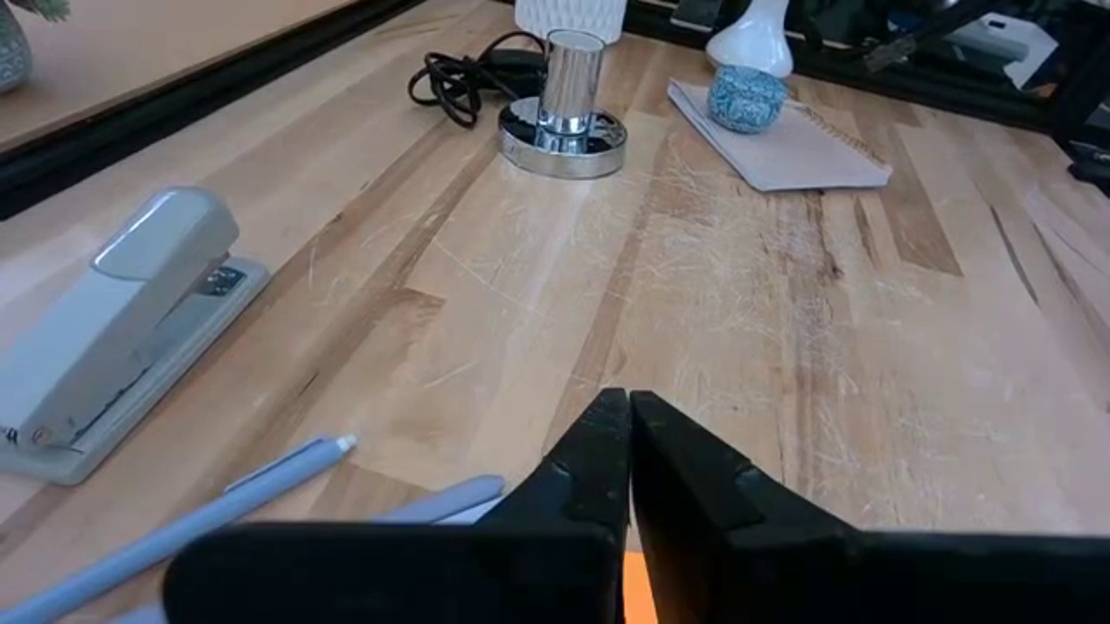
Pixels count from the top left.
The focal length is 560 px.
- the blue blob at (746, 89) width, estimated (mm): 62
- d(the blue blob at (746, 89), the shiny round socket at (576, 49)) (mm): 168
